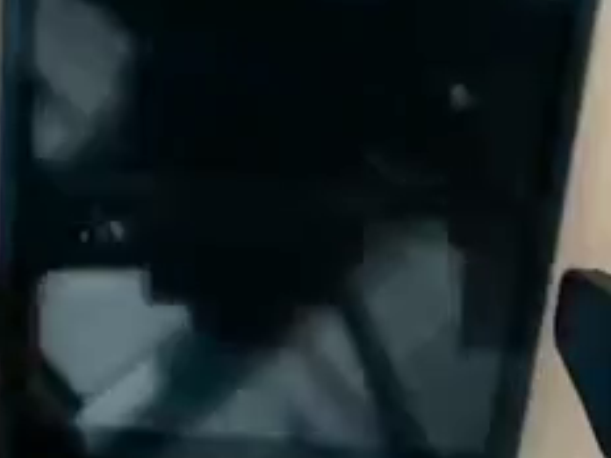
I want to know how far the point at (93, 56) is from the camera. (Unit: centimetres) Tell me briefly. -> Looks like 9.6 centimeters.
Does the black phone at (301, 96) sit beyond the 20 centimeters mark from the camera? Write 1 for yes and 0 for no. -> 0
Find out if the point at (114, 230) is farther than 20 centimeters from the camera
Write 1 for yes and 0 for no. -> 0
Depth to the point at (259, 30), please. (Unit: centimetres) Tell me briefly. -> Somewhere near 9.7 centimeters.
